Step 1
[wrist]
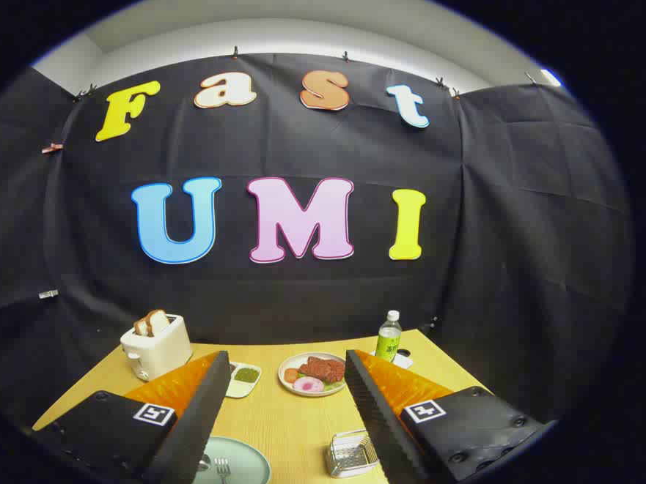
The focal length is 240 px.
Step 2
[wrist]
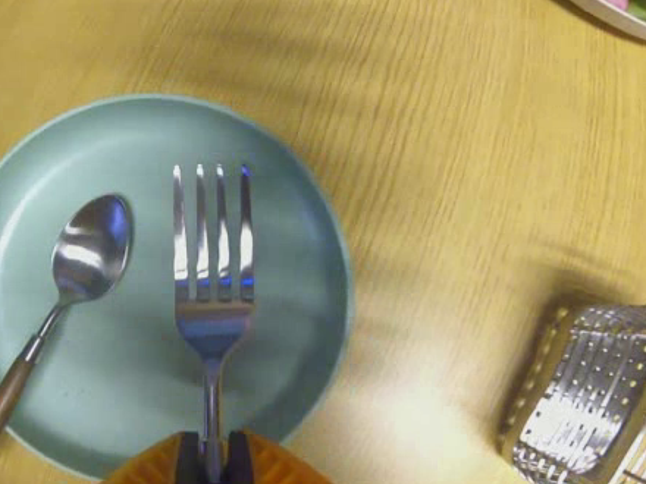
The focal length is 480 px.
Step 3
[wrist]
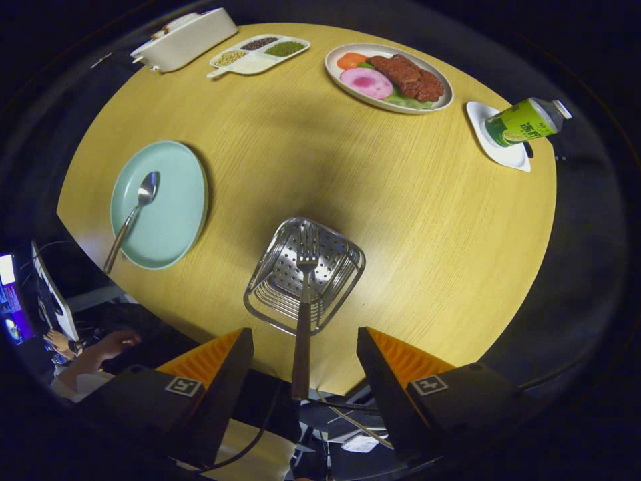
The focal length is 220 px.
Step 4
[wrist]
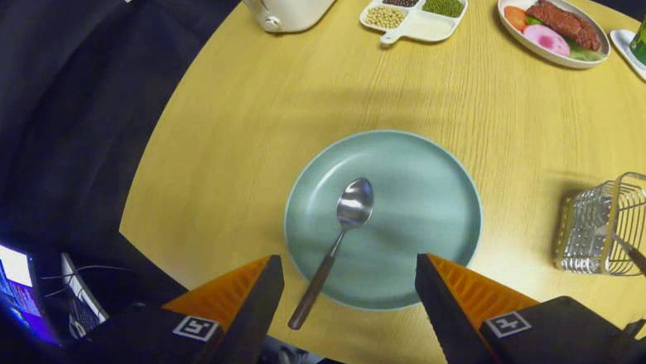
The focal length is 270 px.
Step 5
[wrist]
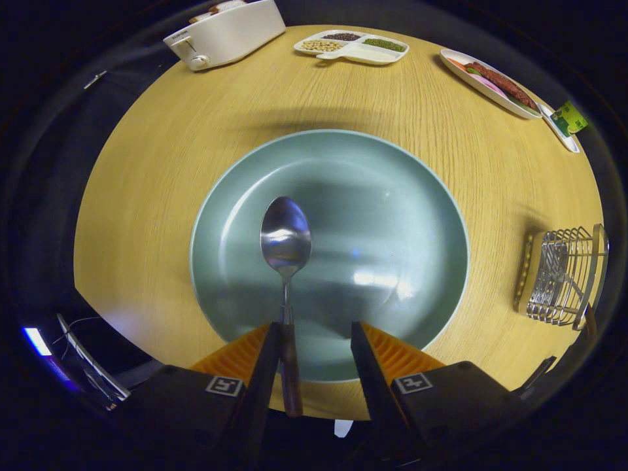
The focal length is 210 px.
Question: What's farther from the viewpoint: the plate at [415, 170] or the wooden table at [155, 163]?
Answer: The wooden table

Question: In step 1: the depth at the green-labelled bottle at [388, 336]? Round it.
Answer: 0.58m

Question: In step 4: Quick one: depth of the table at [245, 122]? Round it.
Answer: 0.39m

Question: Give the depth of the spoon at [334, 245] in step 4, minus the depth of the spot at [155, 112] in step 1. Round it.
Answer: -0.38m

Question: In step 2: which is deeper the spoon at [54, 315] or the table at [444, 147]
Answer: The table

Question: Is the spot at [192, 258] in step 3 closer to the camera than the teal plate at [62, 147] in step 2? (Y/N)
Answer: N

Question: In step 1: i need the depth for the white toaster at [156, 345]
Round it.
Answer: 0.45m

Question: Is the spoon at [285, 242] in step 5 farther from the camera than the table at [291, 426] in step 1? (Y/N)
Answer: N

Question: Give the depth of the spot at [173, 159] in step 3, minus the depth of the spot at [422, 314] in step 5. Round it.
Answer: 0.11m

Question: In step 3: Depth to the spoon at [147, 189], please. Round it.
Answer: 0.25m

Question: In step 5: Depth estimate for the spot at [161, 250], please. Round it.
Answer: 0.17m

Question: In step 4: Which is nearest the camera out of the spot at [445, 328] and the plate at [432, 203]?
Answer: The spot at [445, 328]

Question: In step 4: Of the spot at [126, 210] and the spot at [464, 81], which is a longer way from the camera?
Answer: The spot at [126, 210]

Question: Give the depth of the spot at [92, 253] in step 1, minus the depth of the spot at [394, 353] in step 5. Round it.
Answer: 0.54m

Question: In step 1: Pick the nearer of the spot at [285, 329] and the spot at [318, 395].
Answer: The spot at [318, 395]

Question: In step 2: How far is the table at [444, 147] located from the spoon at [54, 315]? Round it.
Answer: 0.22m

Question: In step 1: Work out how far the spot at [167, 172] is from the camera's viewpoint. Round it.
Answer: 0.69m

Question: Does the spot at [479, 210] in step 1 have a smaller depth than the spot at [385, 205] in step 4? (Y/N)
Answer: N

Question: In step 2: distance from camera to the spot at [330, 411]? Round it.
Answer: 0.21m

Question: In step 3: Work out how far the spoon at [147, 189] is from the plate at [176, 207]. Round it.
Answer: 0.07m

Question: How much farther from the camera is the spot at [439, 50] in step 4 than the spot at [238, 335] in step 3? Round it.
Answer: 0.20m

